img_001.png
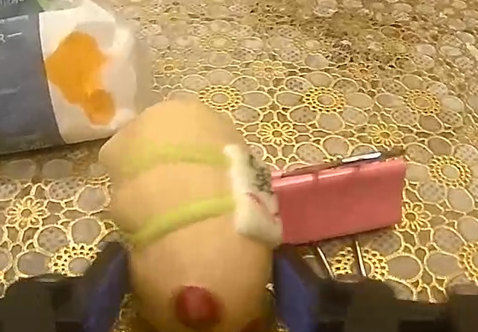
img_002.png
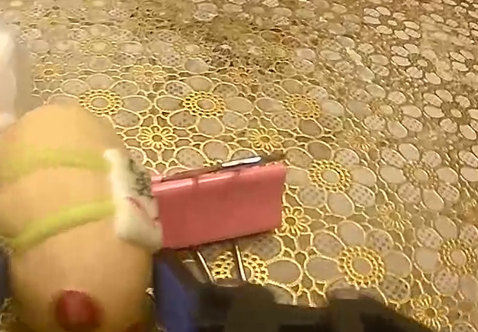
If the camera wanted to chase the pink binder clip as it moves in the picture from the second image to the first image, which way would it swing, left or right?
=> Right.
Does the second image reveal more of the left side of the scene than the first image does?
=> No.
